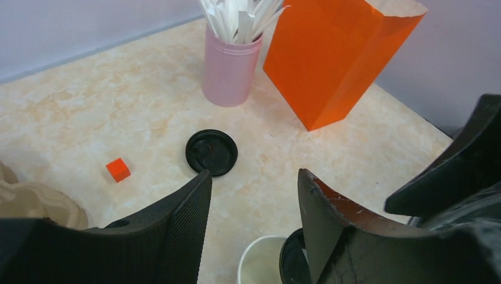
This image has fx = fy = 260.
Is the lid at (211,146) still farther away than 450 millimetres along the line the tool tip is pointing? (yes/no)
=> No
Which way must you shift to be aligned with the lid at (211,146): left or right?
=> Left
